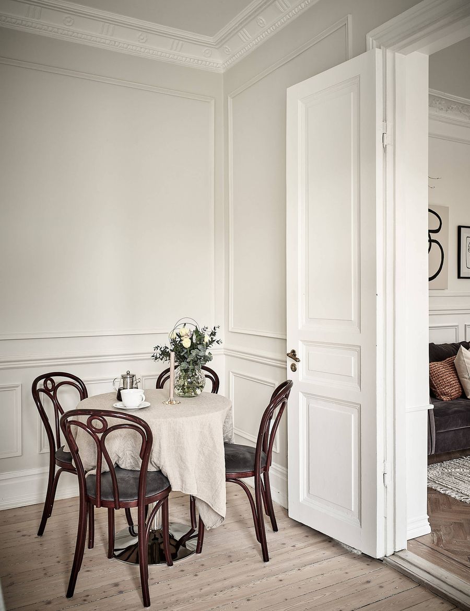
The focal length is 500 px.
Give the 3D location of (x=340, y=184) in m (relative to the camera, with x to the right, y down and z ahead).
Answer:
(0.59, -0.67, 2.79)

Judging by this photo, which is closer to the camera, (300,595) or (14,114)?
(300,595)

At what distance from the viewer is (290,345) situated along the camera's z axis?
3139mm

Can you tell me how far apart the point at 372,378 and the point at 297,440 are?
0.74 m

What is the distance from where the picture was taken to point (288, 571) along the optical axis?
8.57ft

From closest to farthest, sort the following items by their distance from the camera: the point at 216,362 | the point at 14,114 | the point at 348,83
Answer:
the point at 348,83 < the point at 14,114 < the point at 216,362

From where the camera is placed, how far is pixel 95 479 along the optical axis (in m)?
2.43

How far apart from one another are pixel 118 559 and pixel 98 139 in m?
2.82

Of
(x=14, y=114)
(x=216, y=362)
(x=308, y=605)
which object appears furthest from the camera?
(x=216, y=362)

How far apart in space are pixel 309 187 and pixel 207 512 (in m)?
1.92

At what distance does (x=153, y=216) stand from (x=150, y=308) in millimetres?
720

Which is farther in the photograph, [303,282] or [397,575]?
[303,282]

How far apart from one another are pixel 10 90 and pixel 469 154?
4386 mm

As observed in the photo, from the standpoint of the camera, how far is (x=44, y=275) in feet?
11.7

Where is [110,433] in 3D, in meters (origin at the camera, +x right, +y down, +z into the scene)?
(-0.63, 0.64, 2.53)

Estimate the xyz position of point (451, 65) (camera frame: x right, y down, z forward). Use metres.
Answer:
(1.73, -1.92, 4.03)

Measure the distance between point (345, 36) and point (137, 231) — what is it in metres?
1.96

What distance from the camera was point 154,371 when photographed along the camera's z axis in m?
3.97

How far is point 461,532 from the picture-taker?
2.94 meters

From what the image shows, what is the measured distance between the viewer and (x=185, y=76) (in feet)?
13.3

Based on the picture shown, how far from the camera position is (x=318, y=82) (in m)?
2.90

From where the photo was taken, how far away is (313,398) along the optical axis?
9.81 ft

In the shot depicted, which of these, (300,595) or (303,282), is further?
(303,282)
